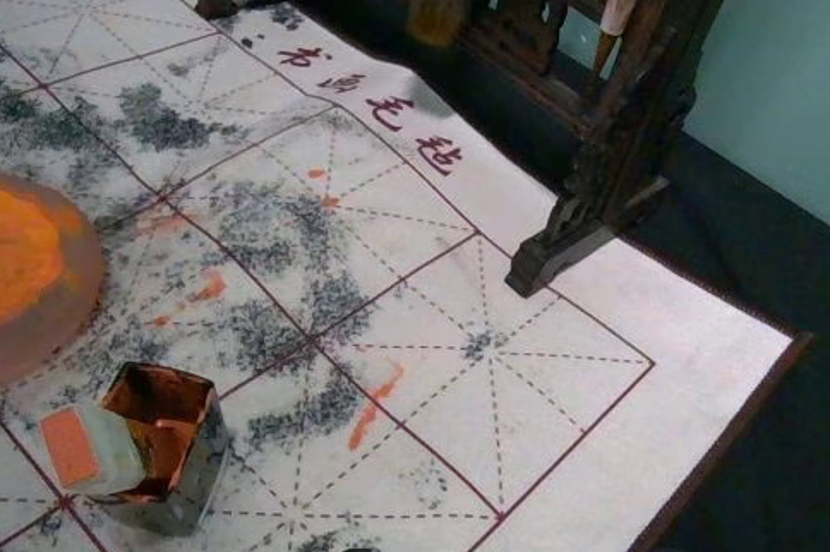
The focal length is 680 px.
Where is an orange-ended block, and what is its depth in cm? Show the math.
Position in the image: (67, 441)
Edge pixels: (57, 411), (83, 482)
Span in pixels = √((83 − 57)² + (482 − 411)²) = 76 px
Actual span ≈ 1.6 cm
Distance from the camera = focal length × actual span / span in pixels = 680 × 1.6 / 76 = 14.3 cm
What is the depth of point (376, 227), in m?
0.300
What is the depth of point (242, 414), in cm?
23.9
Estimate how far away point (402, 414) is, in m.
0.251
